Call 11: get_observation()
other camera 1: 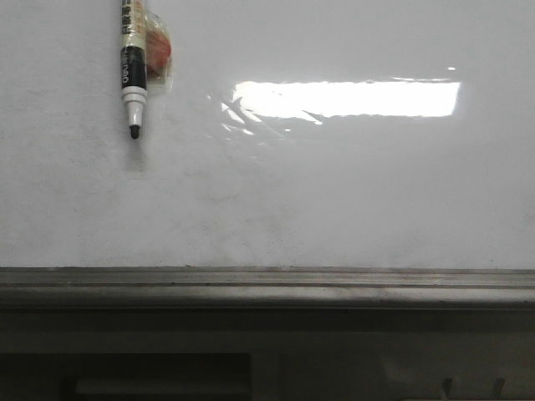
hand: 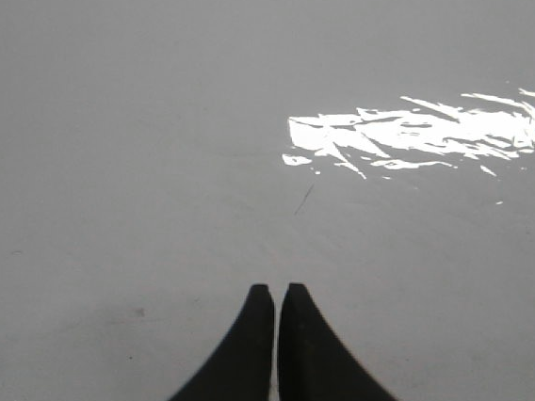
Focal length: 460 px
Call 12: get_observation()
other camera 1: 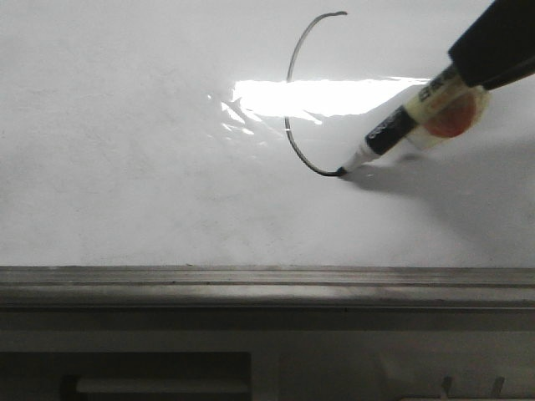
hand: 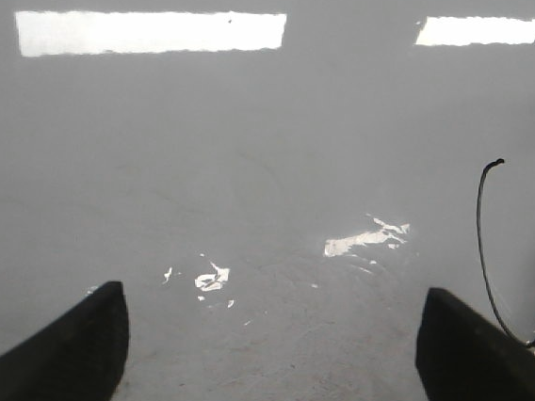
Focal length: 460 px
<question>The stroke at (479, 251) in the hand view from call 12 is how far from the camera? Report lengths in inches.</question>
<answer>Roughly 10.6 inches.</answer>
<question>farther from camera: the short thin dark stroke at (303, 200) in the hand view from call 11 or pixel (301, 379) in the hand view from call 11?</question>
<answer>The short thin dark stroke at (303, 200) in the hand view from call 11.</answer>
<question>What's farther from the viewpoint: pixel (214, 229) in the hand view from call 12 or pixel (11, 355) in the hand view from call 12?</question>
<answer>Pixel (214, 229) in the hand view from call 12.</answer>
